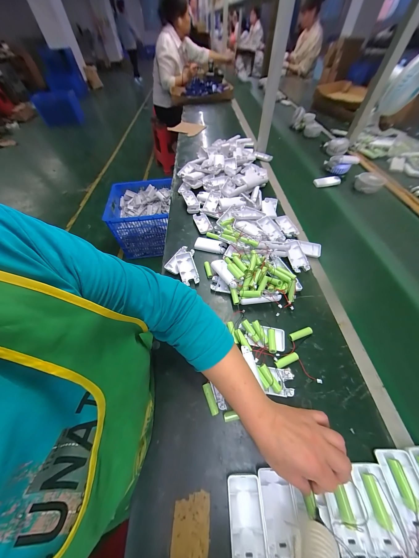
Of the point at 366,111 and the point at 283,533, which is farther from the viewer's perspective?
the point at 366,111

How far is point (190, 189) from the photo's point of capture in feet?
2.265

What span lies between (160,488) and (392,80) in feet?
4.852

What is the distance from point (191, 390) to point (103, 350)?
0.713ft

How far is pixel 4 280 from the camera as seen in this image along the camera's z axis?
0.138 m

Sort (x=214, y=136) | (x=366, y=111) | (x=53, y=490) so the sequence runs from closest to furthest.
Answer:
(x=53, y=490) → (x=366, y=111) → (x=214, y=136)

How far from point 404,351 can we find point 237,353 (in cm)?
43.9

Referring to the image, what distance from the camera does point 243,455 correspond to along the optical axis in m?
0.286

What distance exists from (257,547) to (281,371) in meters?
0.220

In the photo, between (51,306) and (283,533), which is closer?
(51,306)

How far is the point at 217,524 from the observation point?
9.87 inches

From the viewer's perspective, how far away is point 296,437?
239mm

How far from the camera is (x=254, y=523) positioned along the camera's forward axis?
0.243 meters

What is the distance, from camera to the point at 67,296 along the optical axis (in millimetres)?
159

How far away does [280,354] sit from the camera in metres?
0.364

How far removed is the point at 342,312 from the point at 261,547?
15.97 inches

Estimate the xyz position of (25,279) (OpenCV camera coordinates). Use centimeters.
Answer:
(-15.0, 0.1, 14.5)

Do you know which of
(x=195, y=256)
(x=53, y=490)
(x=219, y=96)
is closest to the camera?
(x=53, y=490)

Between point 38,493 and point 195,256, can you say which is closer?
point 38,493

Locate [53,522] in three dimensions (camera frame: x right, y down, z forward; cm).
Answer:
(-13.6, 21.1, 15.4)

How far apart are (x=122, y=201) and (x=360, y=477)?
1836 mm

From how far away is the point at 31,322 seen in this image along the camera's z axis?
0.143 metres

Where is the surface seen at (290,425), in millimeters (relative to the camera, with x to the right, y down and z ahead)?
(113, 206, 249)
